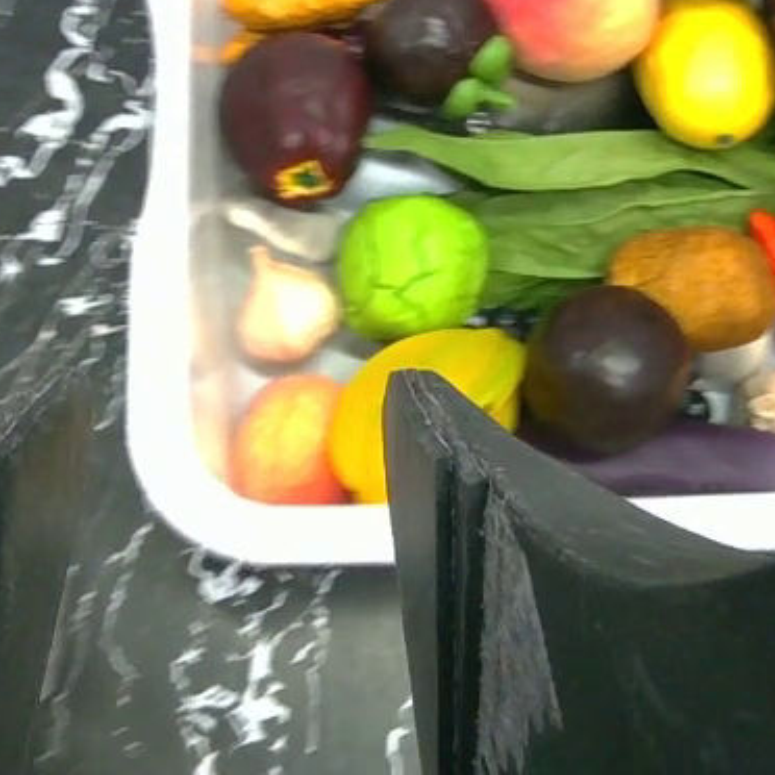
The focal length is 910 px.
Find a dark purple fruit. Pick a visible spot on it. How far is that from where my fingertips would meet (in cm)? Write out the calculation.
Where the fingertips would meet: pixel (234, 388), depth ≈ 14.9 cm
Dark purple fruit: pixel (607, 363), depth ≈ 33.3 cm
Ahead = object depth − fingertip depth = 33.3 − 14.9 = 18.4 cm
Right of the fingertips ≈ 12.8 cm
Down from the fingertips ≈ 1.2 cm
Total distance = √(ahead² + right² + down²) = √(18.4² + 12.8² + 1.2²) = 22.4 cm
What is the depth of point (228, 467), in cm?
36.4
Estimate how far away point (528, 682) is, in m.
0.072
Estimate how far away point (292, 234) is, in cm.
40.6
